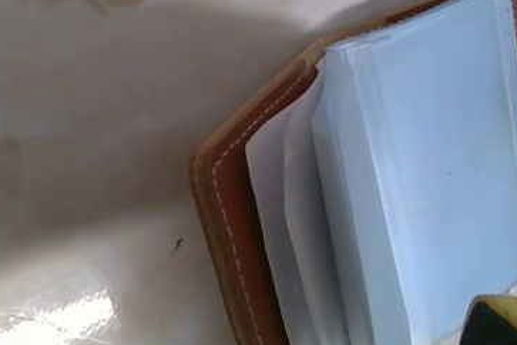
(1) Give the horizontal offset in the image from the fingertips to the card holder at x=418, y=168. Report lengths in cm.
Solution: Right: 6.6 cm.
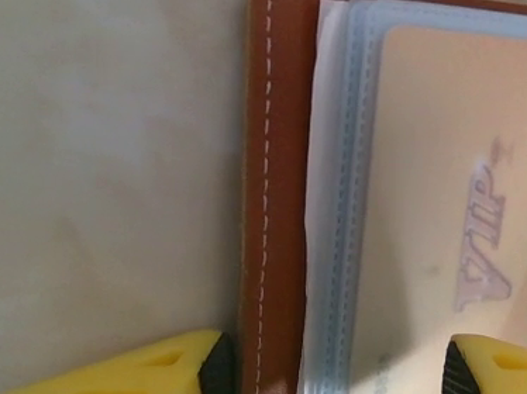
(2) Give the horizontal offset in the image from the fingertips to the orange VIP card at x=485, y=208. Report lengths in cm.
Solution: Right: 2.7 cm.
